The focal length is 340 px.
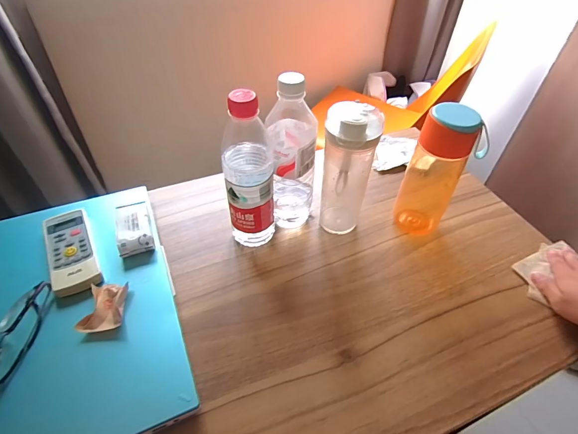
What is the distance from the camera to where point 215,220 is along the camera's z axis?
54.5 cm

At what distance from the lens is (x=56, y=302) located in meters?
0.418

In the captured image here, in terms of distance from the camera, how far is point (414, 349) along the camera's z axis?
0.412 metres

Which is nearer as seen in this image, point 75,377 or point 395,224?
point 75,377

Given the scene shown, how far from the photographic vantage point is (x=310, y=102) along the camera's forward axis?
1627 mm

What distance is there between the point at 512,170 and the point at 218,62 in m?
1.219

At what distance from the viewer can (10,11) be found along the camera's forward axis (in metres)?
0.844

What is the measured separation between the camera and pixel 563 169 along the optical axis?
3.905 feet

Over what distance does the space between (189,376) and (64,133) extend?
99.1 centimetres

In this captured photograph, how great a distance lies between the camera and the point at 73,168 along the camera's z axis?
1.105 metres

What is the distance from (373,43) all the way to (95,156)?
4.070ft

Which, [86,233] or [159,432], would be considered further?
[86,233]

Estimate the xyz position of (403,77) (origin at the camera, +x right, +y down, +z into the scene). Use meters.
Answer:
(0.537, -0.653, 1.609)

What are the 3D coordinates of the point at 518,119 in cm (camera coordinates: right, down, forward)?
(84.7, -35.9, 127.1)

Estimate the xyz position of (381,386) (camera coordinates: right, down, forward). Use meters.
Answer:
(0.103, 0.187, 0.381)

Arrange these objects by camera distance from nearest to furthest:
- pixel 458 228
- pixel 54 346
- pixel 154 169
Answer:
pixel 54 346
pixel 458 228
pixel 154 169

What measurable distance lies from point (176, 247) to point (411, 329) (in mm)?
341

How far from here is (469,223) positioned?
0.548 m

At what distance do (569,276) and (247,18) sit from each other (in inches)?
51.70

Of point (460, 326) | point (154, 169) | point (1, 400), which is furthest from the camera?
point (154, 169)

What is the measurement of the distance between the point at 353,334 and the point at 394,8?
1508 millimetres

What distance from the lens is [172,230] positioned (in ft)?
1.744
